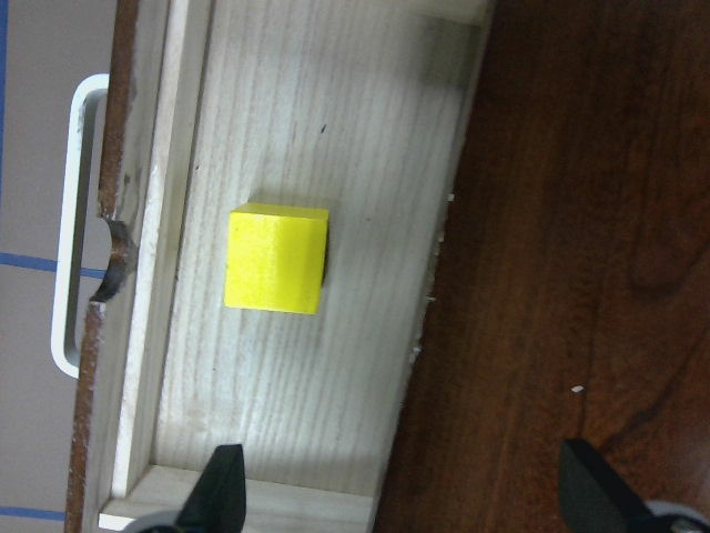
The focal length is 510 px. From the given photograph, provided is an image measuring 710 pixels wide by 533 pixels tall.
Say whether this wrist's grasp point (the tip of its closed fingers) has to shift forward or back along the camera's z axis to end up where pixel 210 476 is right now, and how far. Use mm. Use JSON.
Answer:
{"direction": "back", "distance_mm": 34}

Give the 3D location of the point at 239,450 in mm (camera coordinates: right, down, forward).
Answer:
(-33, 50, 141)

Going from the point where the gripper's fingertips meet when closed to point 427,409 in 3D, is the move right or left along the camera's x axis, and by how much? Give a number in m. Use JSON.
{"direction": "right", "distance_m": 0.020}

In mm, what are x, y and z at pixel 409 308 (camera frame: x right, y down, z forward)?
(32, 25, 320)

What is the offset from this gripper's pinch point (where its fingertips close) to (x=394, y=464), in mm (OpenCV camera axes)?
(5, 37, 88)

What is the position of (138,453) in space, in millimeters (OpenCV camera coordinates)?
(-134, 112, 313)

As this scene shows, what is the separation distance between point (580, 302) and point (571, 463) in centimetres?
11.8

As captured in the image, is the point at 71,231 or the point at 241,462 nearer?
the point at 241,462

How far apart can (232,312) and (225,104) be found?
122 millimetres

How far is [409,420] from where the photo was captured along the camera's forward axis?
24.3 centimetres

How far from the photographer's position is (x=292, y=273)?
0.861 ft

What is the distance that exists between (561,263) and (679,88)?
8.8 centimetres

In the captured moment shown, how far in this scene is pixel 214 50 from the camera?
28.2 cm

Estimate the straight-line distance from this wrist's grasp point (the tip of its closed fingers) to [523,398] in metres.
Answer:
0.109

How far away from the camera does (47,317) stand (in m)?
0.431

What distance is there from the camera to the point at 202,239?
305 mm

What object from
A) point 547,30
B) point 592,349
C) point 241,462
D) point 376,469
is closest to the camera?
point 241,462

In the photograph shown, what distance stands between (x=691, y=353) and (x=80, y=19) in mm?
454

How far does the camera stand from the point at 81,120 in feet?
0.851

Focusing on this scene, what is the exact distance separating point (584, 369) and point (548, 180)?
9.3 centimetres

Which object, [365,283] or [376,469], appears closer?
[365,283]

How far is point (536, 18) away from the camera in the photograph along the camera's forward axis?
0.680 feet

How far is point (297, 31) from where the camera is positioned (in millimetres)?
282

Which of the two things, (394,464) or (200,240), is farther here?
(200,240)

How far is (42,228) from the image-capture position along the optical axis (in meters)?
0.415

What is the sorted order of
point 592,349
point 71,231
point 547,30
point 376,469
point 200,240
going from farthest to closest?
point 376,469, point 200,240, point 71,231, point 592,349, point 547,30

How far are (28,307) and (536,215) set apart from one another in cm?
41.0
